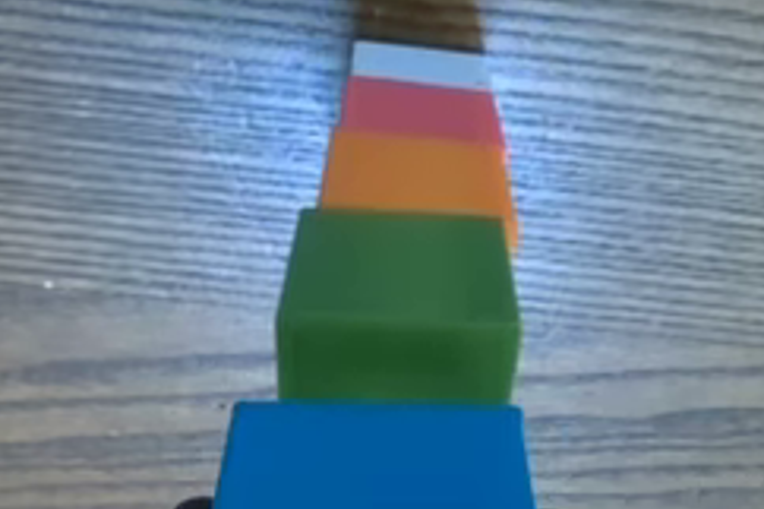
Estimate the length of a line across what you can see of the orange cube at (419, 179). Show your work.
Physical size ≈ 2.5 cm
Edges: (330, 160), (512, 199)
Size in pixels = √((512 - 330)² + (199 - 160)²) = 186 px
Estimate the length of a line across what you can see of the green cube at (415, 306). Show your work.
Physical size ≈ 2.4 cm
Edges: (282, 303), (516, 309)
Size in pixels = √((516 - 282)² + (309 - 303)²) = 234 px
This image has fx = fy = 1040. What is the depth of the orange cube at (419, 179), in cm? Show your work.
Depth = focal length × physical size / size in pixels = 1040 × 2.5 / 186 = 14.0 cm
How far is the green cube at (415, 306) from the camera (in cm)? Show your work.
Depth = focal length × physical size / size in pixels = 1040 × 2.4 / 234 = 10.7 cm
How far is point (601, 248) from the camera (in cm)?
21.8
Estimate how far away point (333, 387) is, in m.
0.107
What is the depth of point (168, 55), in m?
0.200
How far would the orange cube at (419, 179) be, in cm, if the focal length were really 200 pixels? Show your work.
Depth = focal length × physical size / size in pixels = 200 × 2.5 / 186 = 2.7 cm
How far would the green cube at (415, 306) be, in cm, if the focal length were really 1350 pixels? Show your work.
Depth = focal length × physical size / size in pixels = 1350 × 2.4 / 234 = 13.8 cm
